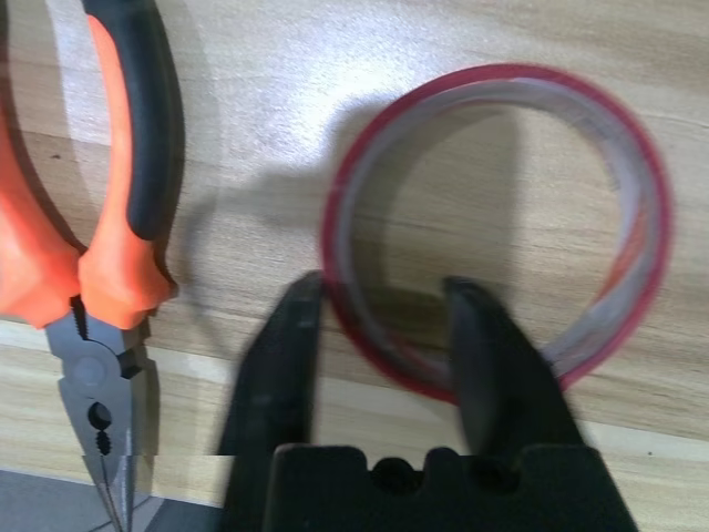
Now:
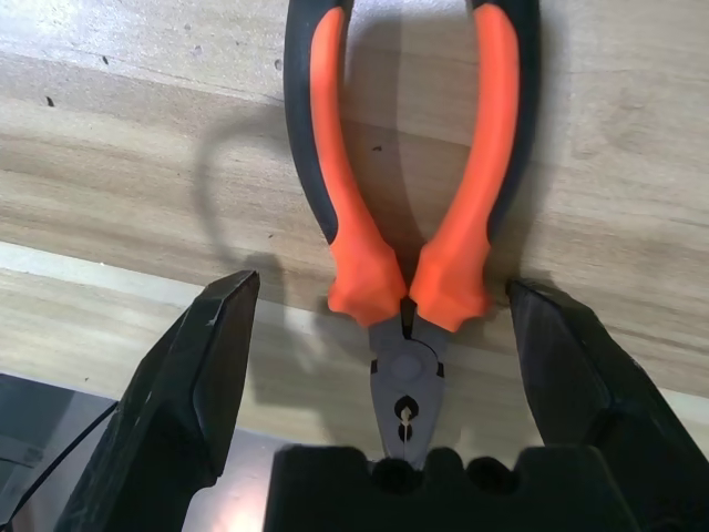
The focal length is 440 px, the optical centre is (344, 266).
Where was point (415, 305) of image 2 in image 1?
[83, 303]
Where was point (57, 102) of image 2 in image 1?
out of view
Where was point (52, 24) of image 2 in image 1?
out of view
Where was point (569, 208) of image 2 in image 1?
[241, 206]
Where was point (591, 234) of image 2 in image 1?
[266, 230]
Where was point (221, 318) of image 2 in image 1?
on the gripper
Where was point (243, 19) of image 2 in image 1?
out of view
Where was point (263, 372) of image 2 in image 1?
out of view
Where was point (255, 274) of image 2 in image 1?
out of view
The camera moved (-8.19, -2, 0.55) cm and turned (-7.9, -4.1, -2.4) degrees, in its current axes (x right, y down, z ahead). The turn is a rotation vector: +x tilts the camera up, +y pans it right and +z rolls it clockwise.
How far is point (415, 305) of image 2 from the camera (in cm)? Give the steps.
Same point in image 1: (83, 303)
Lens distortion: small
With the camera's turn undone = (83, 303) rotated by (7.9, 4.1, 2.4) degrees = (124, 232)
Shift in x = 124 - 415 = -291 px
Pixels from centre = 124 - 344 = -220 px
Depth = (focal length * move right - pixels from centre * move ahead) / shift = (440 * (-8.19) - (-220) * 0.55) / (-291) = (-3603.6 - (-121)) / (-291) = -3482.6 / (-291) = 12.0 cm
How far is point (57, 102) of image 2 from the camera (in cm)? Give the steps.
Same point in image 1: out of view, so can't triangulate
Estimated depth: about 12.7 cm
